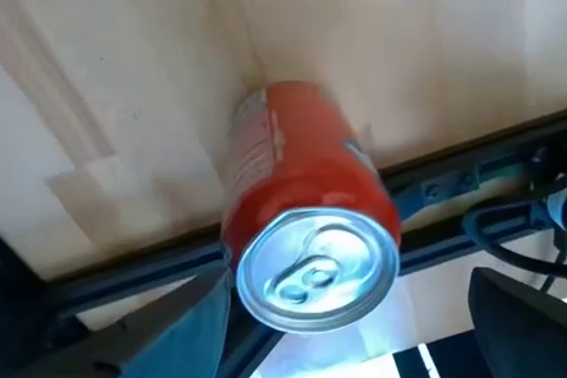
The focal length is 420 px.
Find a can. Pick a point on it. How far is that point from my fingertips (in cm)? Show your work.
Where the fingertips would meet: at (361, 289), depth ~ 10.9 cm
Can: at (312, 222), depth ~ 14.8 cm
Ahead = object depth - fingertip depth = 14.8 - 10.9 = 3.9 cm
Right of the fingertips ~ -1.4 cm
Down from the fingertips ~ -1.7 cm
Straight-line distance = sqrt(ahead**2 + right**2 + down**2) = sqrt(3.9**2 + (-1.4)**2 + (-1.7)**2) = 4.5 cm
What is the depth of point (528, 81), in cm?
26.0
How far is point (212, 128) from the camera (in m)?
0.25
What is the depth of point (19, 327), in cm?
26.4
